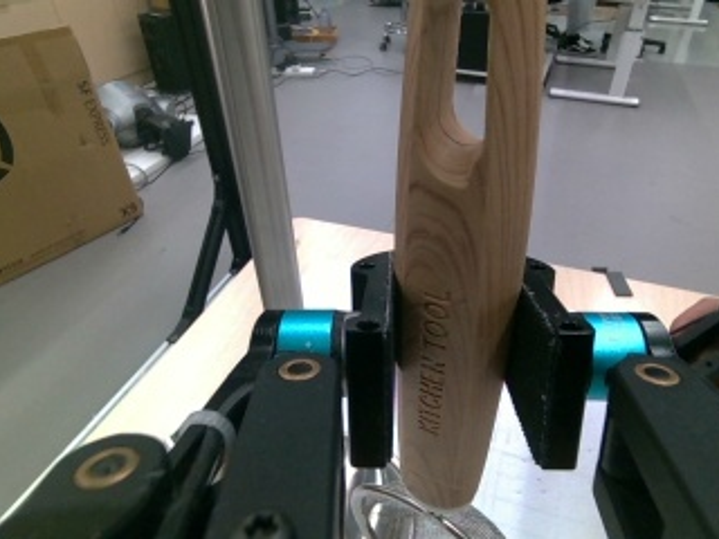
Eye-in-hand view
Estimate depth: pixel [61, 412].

1203 millimetres

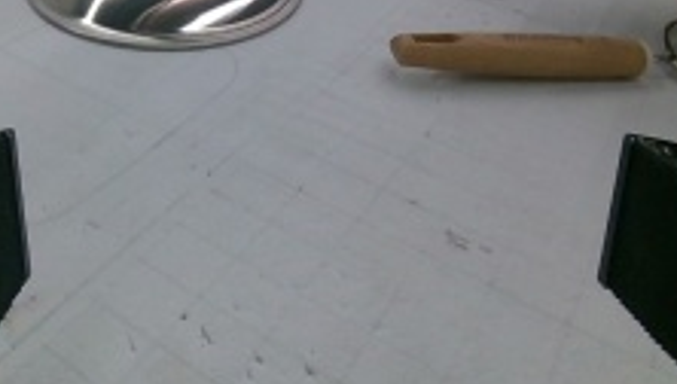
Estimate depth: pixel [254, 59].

298 millimetres

